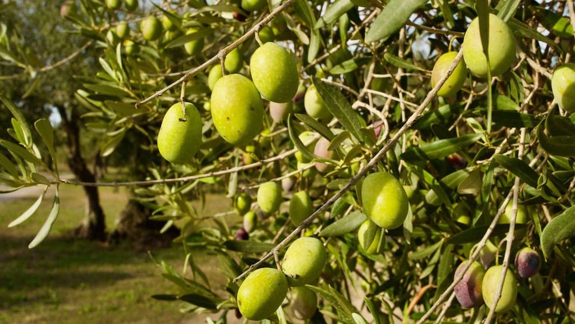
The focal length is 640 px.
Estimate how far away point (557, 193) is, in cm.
28.4
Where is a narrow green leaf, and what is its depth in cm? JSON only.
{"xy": [438, 148], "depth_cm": 30.1}
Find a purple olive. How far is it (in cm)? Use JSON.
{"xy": [469, 285], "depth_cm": 30.1}
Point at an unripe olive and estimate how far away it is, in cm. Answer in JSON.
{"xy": [236, 109], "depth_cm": 23.1}
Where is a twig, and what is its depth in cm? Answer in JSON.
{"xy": [361, 171], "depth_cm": 23.5}
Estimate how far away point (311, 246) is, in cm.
25.1
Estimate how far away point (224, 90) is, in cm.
23.1
